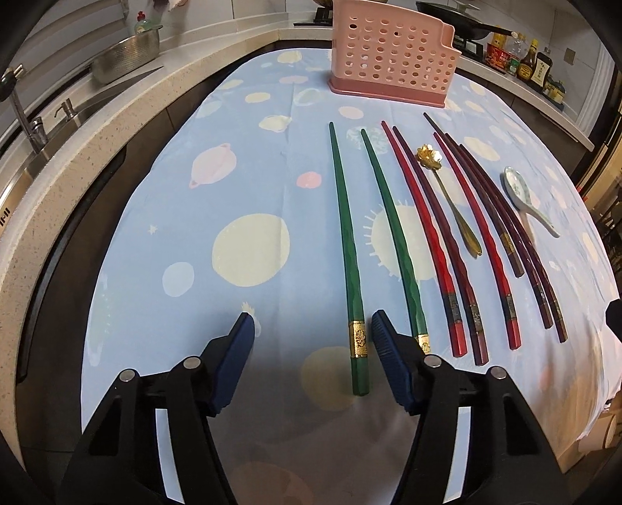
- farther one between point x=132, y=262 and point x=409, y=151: Point x=409, y=151
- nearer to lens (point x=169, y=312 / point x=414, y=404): Point x=414, y=404
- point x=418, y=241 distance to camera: 15.1 centimeters
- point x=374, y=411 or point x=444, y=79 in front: Point x=374, y=411
